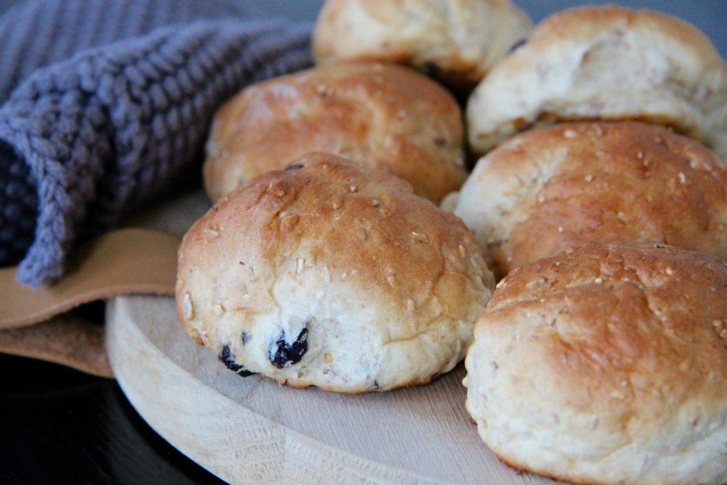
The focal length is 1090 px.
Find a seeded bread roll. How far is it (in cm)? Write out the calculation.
Pixel: (331, 280)
Opposite edges: (179, 265), (490, 293)
Span in the image = √((490 - 179)² + (293 - 265)²) = 312 px
Real span ≈ 9.0 cm
Depth = focal length × real span / span in the image = 1090 × 9.0 / 312 = 31.4 cm
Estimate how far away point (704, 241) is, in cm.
33.6
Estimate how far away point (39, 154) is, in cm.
36.3
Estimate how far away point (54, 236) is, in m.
0.360
